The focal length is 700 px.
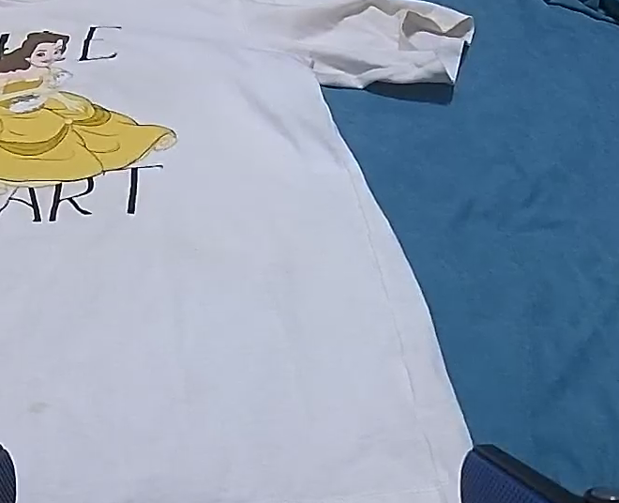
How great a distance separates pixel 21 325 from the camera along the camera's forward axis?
13.36 inches

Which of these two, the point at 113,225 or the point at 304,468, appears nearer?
the point at 304,468

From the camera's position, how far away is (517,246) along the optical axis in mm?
442

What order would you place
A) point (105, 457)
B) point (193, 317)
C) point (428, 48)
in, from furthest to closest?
point (428, 48)
point (193, 317)
point (105, 457)

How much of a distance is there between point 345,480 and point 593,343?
0.604ft

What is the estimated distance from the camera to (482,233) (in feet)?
1.467

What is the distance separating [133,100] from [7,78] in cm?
11.3

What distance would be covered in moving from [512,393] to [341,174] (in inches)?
7.39

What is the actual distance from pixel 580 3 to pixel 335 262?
0.470 metres

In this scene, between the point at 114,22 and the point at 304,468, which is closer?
the point at 304,468

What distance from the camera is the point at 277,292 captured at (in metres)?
0.379

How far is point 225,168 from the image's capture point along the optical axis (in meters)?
0.450

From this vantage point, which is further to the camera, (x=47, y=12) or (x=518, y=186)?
(x=47, y=12)

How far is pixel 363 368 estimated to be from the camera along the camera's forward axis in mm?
350

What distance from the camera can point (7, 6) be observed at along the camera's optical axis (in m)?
0.599

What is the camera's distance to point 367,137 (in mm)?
506

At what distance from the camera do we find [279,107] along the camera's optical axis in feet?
1.682

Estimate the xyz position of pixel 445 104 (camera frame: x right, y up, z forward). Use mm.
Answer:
(111, 120, 550)

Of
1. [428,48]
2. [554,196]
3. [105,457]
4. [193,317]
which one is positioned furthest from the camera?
[428,48]

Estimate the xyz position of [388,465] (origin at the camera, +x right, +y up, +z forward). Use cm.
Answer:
(3.8, -9.9, 31.1)

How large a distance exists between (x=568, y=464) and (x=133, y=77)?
41.0 centimetres

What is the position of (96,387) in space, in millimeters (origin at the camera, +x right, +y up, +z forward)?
(-103, -65, 320)

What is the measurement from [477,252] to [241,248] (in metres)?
0.150
